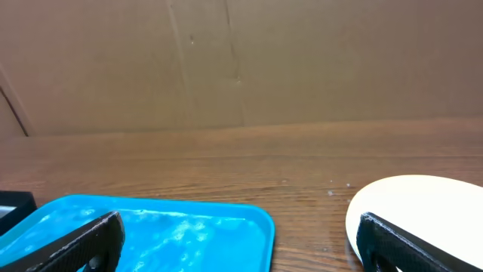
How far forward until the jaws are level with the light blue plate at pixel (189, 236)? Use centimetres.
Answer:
17.0 cm.
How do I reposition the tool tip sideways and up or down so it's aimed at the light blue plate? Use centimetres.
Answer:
6.9 cm left, then 18.9 cm down.
